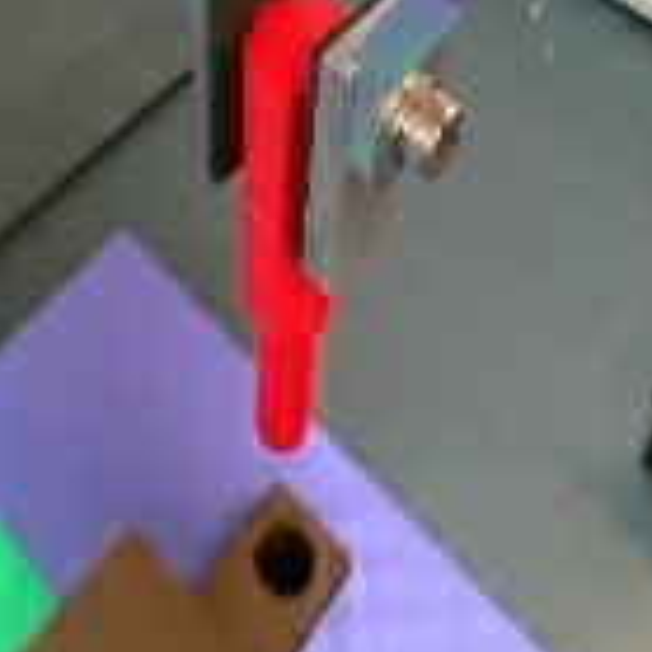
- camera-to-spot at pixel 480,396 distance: 34.2 cm
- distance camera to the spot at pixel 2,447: 23.4 cm
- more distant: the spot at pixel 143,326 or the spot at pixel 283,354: the spot at pixel 143,326
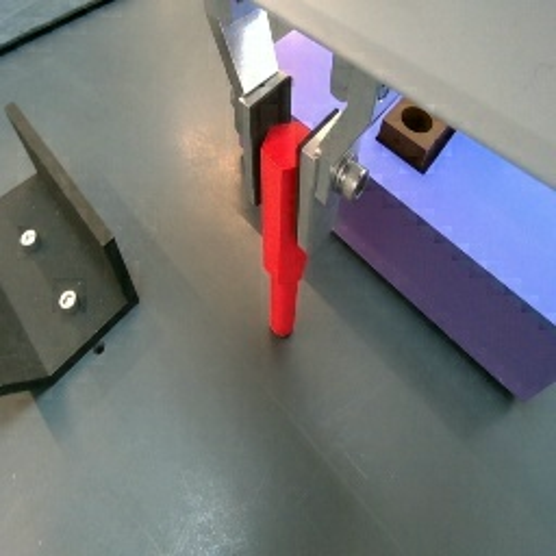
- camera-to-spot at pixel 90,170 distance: 26.0 cm
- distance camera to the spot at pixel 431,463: 17.8 cm
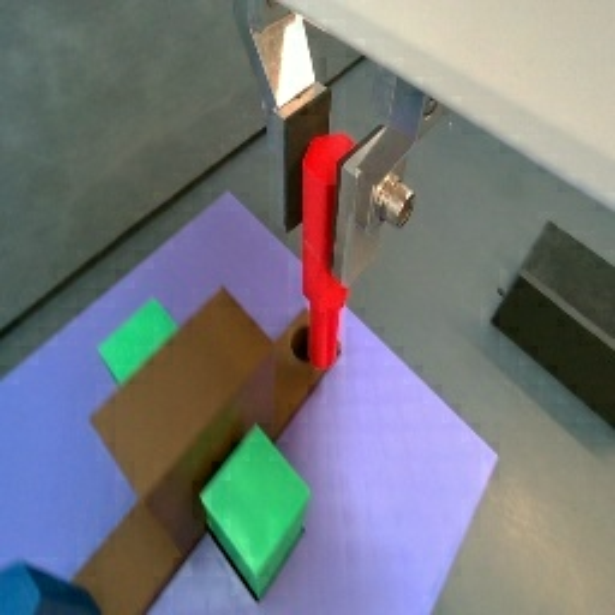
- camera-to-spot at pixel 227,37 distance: 37.4 cm
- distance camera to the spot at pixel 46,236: 29.2 cm
